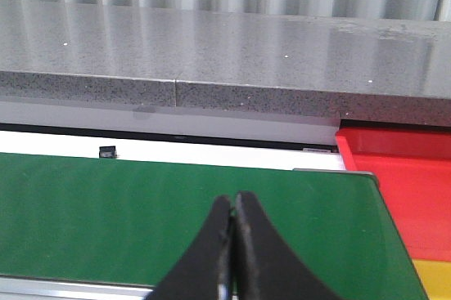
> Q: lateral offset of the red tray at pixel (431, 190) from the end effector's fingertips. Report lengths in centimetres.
Probably 23.3 centimetres right.
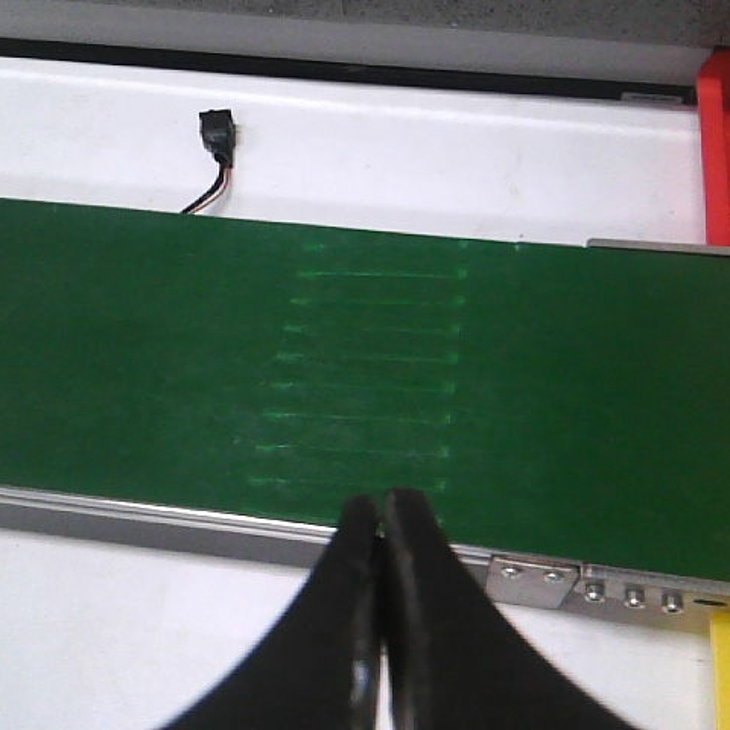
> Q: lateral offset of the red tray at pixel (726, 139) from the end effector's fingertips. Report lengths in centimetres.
Probably 20.7 centimetres right.
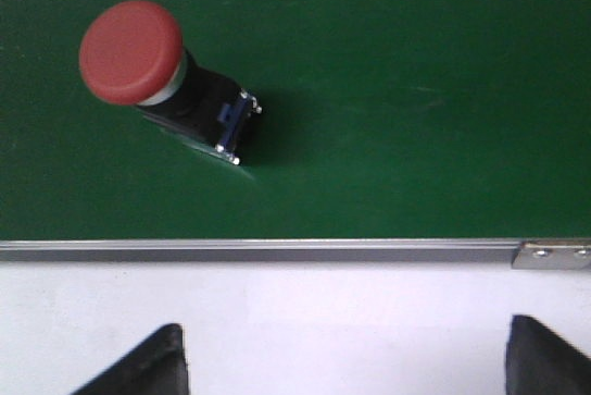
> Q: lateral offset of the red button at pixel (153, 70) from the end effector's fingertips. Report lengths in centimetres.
Probably 6.5 centimetres left.
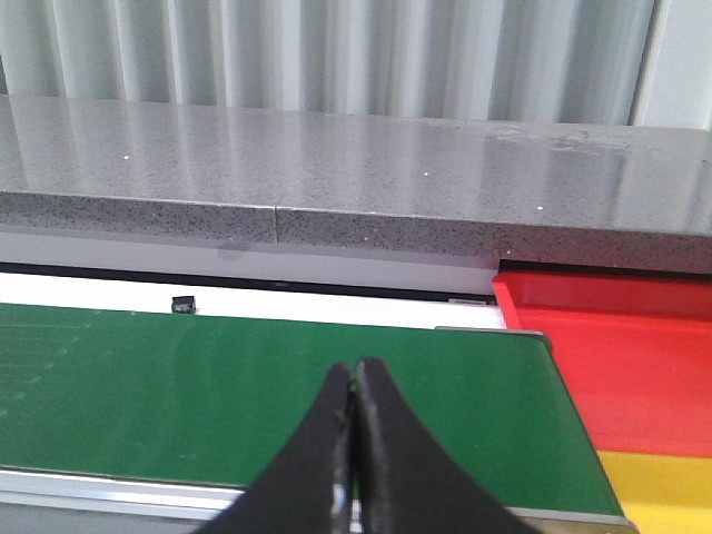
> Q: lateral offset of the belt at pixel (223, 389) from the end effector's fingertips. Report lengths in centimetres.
Probably 7.9 centimetres left.
